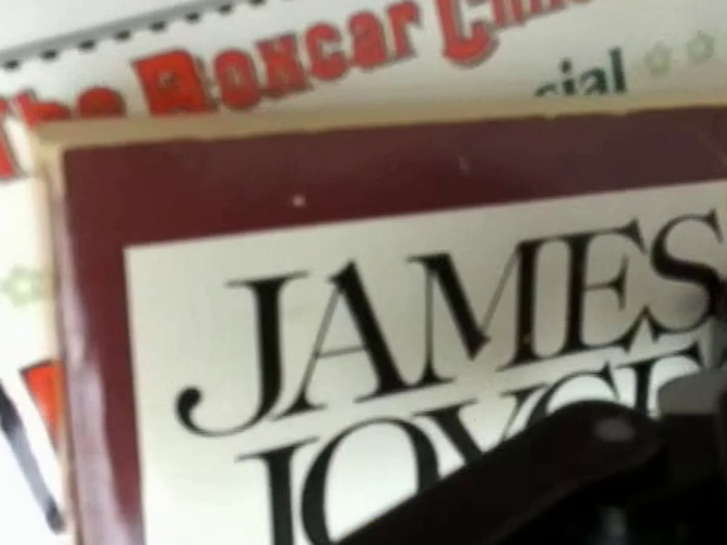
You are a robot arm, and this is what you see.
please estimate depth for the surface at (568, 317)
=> Approximately 153 millimeters.
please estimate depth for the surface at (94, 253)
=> Approximately 126 millimeters.
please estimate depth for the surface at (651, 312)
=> Approximately 159 millimeters.
